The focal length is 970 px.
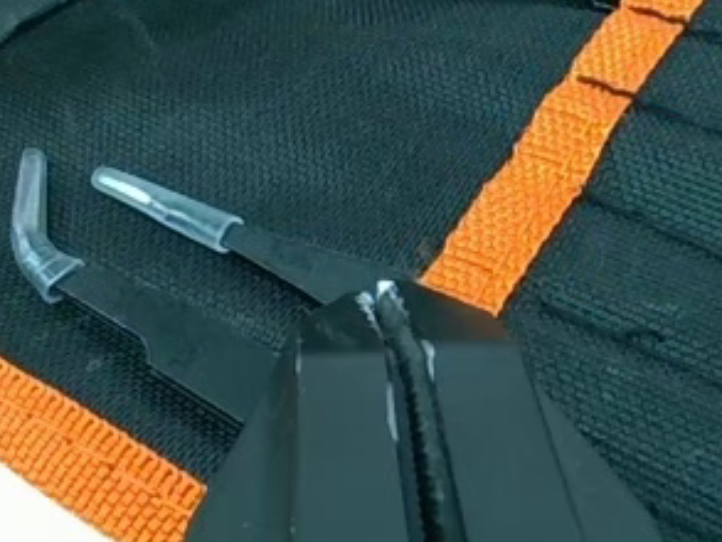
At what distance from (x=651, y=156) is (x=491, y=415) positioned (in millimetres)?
59

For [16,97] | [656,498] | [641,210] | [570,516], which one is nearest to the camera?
[570,516]

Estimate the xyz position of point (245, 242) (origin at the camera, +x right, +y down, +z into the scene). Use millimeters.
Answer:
(-14, -4, 118)

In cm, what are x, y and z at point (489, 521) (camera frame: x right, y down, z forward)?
(0.8, 1.6, 6.5)

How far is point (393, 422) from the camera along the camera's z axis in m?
0.073

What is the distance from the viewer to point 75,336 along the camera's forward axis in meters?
0.115

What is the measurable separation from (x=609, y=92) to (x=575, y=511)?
0.075 meters

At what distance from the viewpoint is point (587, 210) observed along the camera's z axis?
118 mm

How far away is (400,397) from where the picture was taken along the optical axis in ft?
0.251

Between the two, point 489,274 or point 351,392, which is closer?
point 351,392

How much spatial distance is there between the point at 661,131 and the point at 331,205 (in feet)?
0.139

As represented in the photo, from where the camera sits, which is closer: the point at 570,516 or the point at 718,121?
the point at 570,516

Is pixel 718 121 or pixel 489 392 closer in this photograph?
pixel 489 392

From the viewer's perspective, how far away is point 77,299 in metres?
0.117

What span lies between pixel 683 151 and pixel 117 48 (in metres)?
0.082

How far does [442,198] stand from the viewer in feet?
0.401

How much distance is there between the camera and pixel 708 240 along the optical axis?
0.374ft

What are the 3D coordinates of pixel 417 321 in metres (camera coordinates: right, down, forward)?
(0.005, 0.004, 0.089)

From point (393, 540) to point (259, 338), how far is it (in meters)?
0.052

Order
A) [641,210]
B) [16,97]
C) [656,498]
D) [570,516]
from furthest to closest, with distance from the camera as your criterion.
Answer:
1. [16,97]
2. [641,210]
3. [656,498]
4. [570,516]

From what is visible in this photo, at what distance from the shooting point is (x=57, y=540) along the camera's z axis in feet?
0.329

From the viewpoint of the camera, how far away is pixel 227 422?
0.108 meters

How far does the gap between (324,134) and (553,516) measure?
7.4 cm
